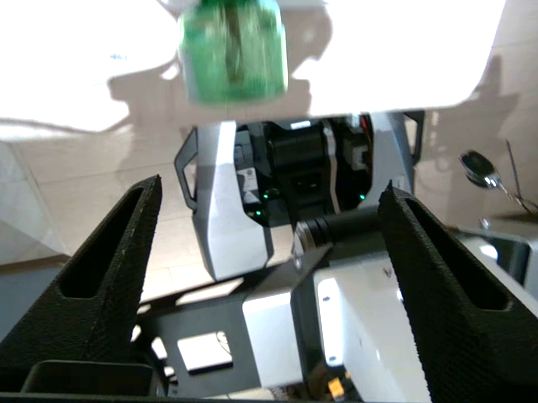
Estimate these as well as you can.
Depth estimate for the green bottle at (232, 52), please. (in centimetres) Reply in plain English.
Depth: 15.0 cm.

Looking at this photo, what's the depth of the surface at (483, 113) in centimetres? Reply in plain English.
Estimated at 128.8 cm.

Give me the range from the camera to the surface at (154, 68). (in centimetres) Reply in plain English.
22.8 cm, roughly.

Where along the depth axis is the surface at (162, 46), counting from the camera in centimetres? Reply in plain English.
I'd say 22.2 cm.

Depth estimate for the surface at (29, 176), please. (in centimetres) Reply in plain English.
108.1 cm from the camera.

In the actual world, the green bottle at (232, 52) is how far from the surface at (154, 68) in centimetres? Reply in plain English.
Around 10.0 cm.

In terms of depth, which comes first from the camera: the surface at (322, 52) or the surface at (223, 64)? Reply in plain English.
Looks like the surface at (223, 64).

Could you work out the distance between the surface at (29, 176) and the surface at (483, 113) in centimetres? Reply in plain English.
Straight line: 150.5 cm.

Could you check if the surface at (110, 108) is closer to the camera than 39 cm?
yes

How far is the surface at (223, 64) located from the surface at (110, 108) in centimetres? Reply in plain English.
That's roughly 12.2 cm.

